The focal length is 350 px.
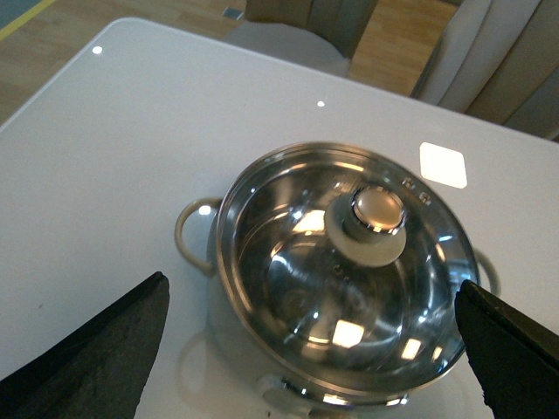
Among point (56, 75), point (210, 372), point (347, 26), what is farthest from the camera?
point (347, 26)

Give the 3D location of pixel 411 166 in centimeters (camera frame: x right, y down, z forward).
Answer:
(22.9, -8.4, 59.8)

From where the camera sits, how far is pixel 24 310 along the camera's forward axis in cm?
35.7

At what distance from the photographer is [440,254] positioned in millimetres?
337

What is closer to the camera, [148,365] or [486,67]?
[148,365]

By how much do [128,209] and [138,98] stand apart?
0.224 meters

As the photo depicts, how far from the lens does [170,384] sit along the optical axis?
0.339m

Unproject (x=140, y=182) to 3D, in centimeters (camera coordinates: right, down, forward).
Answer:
(-18.7, -4.4, 46.9)

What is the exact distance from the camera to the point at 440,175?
597 mm

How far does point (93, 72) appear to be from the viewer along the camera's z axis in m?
0.576

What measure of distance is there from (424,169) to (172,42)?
1.715 feet

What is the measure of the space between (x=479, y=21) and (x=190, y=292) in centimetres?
101.1

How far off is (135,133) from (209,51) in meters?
0.259

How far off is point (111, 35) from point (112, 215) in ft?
1.324

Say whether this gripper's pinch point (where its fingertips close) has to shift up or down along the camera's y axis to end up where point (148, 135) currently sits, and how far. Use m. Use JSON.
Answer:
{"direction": "up", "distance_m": 0.140}

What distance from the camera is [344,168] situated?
370 millimetres

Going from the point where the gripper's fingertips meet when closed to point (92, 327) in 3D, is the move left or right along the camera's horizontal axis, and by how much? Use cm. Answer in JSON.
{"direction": "left", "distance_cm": 5.0}

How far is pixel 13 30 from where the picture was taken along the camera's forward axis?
1.728 meters

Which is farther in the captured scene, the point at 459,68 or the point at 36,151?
the point at 459,68

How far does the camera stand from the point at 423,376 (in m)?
0.271

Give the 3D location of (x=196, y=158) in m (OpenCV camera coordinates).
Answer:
(-0.122, -0.083, 0.514)

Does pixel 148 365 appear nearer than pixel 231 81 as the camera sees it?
Yes

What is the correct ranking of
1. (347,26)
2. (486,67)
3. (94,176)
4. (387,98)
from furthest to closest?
(347,26), (486,67), (387,98), (94,176)

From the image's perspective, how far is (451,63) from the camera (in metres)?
0.980

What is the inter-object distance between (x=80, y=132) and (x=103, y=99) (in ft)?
0.252

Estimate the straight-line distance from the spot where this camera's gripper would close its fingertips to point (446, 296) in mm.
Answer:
267

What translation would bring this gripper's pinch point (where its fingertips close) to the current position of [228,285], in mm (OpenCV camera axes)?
(-48, 33, 167)
